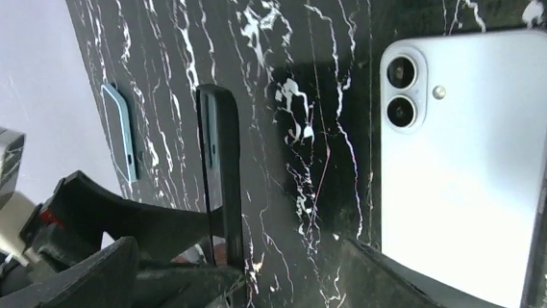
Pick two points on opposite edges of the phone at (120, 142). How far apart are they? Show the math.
Actual size ~ 16.0 cm
Opposite edges: (111, 85), (128, 183)
Size in the image = sqrt((128 - 111)**2 + (183 - 85)**2) = 99 px
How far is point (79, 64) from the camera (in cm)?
67.0
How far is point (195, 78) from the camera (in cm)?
34.3
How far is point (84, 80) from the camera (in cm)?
68.2
